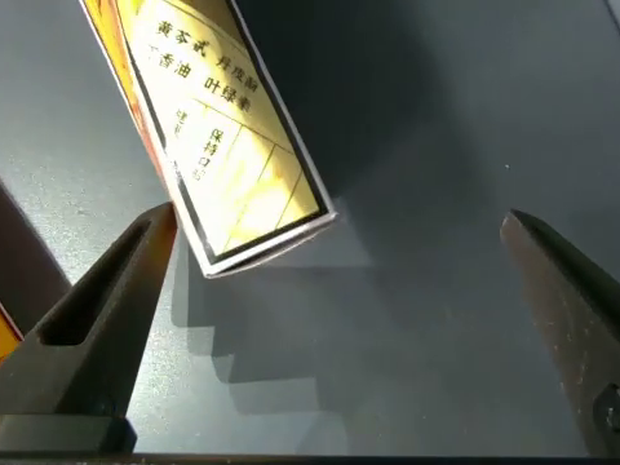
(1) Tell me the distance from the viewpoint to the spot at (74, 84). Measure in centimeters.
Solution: 15.9 cm or so.
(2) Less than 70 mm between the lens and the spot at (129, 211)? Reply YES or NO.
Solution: NO
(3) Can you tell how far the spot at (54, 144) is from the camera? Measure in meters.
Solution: The spot at (54, 144) sits about 0.158 m away.
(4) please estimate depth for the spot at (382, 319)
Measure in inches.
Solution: The depth is 7.0 in.
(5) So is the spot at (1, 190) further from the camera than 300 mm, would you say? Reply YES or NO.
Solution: NO
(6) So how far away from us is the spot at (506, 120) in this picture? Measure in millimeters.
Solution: Estimated at 186 mm.
